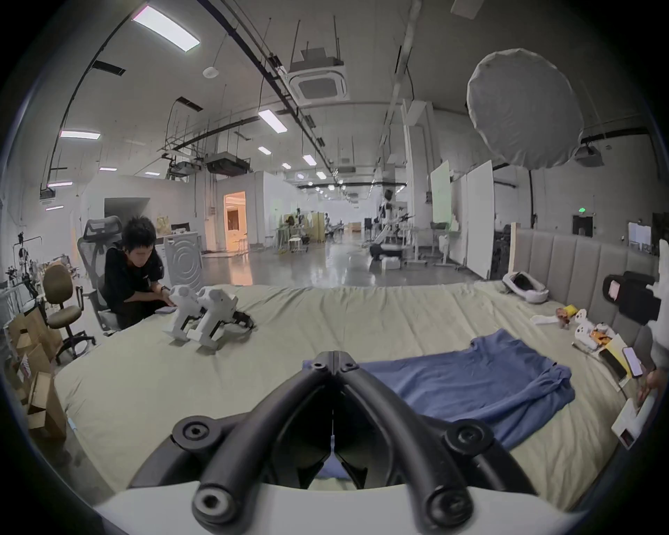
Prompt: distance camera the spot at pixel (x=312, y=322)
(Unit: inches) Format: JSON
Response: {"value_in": 26.1}

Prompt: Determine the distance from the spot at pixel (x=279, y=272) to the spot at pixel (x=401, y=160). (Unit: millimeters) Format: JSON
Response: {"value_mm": 5838}

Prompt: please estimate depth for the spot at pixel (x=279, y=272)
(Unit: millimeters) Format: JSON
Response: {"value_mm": 3714}

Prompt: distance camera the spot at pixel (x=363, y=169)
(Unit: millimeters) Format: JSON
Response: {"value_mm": 6975}

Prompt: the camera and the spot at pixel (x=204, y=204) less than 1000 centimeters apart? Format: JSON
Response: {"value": true}

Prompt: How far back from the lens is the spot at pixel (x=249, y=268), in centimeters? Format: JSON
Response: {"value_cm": 413.8}

